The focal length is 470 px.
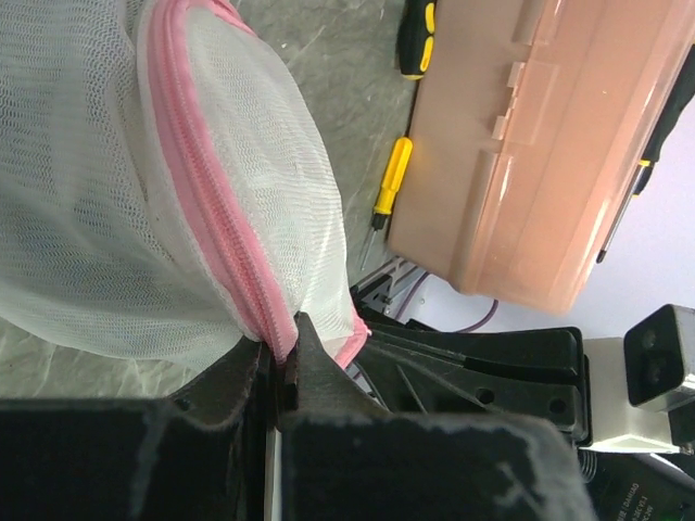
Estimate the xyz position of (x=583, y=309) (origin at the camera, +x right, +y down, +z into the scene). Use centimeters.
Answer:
(33.3, 7.0, 69.3)

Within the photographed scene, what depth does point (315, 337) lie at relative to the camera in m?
0.114

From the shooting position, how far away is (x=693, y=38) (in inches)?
15.42

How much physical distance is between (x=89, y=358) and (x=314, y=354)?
20.8 cm

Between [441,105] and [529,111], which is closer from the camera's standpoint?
[529,111]

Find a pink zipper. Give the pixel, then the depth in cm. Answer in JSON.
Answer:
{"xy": [205, 206], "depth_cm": 10.6}

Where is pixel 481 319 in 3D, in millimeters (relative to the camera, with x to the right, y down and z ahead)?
(219, 98, 795)

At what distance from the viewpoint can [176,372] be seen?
0.325 metres

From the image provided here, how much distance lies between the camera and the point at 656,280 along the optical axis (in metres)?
0.635

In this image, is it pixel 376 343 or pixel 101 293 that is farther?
pixel 376 343

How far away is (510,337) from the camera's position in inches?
10.10

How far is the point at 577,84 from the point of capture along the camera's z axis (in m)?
0.415

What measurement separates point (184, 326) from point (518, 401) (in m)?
0.175

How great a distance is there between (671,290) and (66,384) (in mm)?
685

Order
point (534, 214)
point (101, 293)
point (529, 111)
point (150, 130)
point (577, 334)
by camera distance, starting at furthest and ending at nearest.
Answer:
point (534, 214) → point (529, 111) → point (577, 334) → point (101, 293) → point (150, 130)

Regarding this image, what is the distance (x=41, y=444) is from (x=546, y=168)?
0.475m

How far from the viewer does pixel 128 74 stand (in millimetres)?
107

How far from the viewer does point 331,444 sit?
1.28 inches
